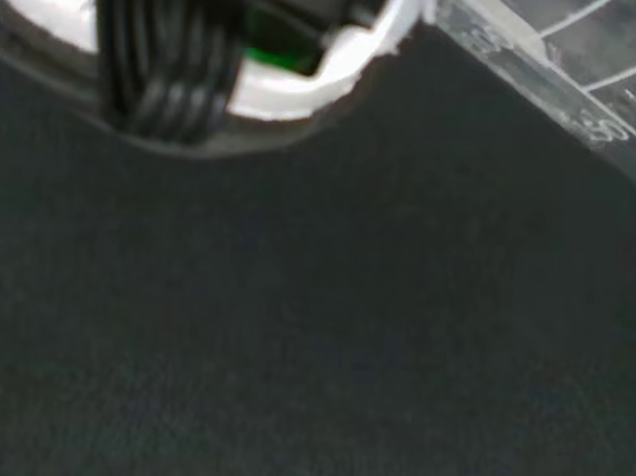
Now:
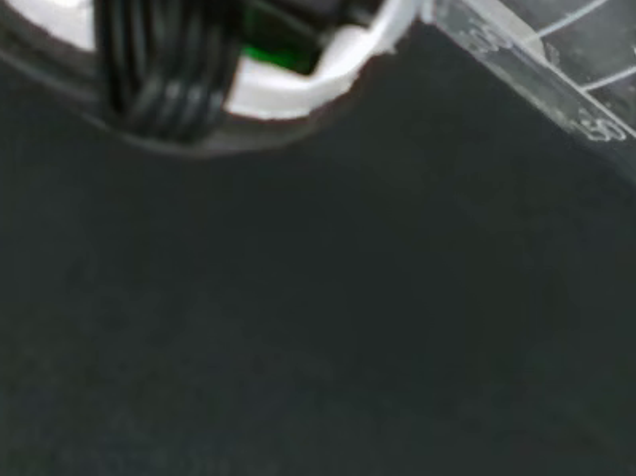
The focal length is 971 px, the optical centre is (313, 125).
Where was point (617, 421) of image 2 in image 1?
[563, 341]
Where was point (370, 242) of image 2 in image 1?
[341, 167]
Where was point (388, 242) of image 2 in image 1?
[358, 167]
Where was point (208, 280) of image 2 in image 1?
[178, 202]
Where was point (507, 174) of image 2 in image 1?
[476, 102]
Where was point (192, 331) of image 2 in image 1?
[161, 253]
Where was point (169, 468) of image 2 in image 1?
[136, 387]
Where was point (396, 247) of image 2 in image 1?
[366, 172]
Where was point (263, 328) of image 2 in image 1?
[233, 250]
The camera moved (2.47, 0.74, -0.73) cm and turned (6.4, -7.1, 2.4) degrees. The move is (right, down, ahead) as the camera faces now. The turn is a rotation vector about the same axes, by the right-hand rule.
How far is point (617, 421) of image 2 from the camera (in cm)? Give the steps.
Same point in image 1: (563, 341)
Lens distortion: small
Corrected for the turn = (563, 341) rotated by (-6.4, 7.1, -2.4) degrees = (719, 456)
Shift in x = 719 - 617 = 102 px
Pixels from centre = 719 - 313 = 406 px
Depth = (focal length * move right - pixels from centre * move ahead) / shift = (971 * 2.47 - 406 * (-0.73)) / 102 = (2398.37 - (-296.38)) / 102 = 2694.75 / 102 = 26.4 cm
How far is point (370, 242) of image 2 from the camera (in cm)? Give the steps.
Same point in image 1: (341, 167)
Lens distortion: small
Corrected for the turn = (341, 167) rotated by (-6.4, 7.1, -2.4) degrees = (468, 274)
Shift in x = 468 - 370 = 98 px
Pixels from centre = 468 - 313 = 155 px
Depth = (focal length * move right - pixels from centre * move ahead) / shift = (971 * 2.47 - 155 * (-0.73)) / 98 = (2398.37 - (-113.15)) / 98 = 2511.52 / 98 = 25.6 cm
